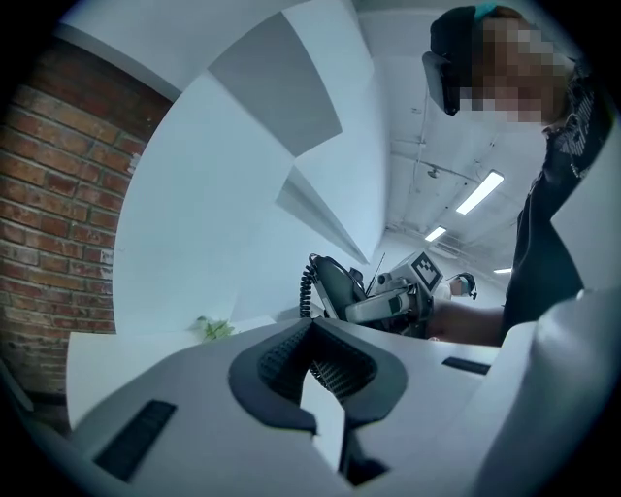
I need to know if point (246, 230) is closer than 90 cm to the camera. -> yes
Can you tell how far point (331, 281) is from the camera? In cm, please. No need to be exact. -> ~20 cm
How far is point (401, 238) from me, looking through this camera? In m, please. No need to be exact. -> ~4.69 m
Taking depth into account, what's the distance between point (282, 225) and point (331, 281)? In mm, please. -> ~743 mm
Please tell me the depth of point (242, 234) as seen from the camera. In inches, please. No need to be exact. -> ~18 in
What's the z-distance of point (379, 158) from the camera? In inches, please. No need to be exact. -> ~61 in
